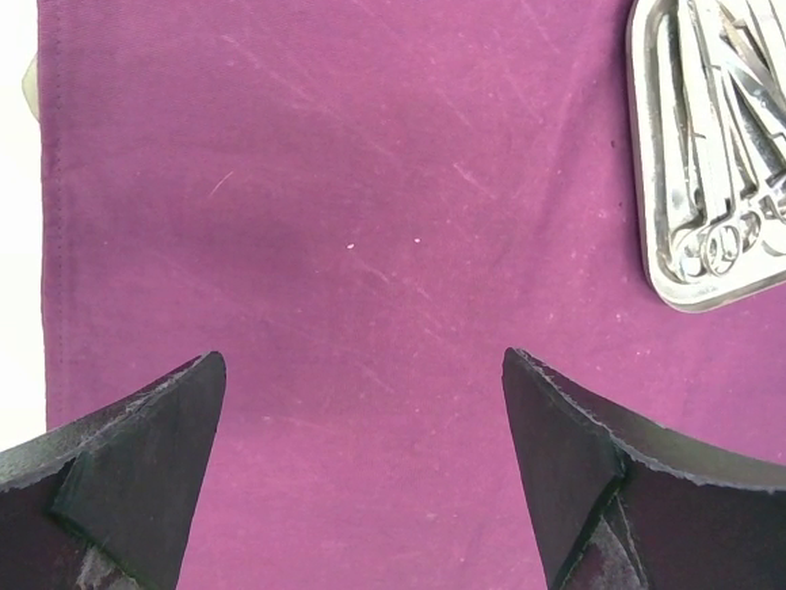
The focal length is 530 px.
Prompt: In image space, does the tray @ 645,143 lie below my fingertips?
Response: no

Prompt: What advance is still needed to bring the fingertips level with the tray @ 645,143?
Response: about 11.4 cm

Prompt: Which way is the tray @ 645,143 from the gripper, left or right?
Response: right

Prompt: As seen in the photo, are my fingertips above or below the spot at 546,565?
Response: above

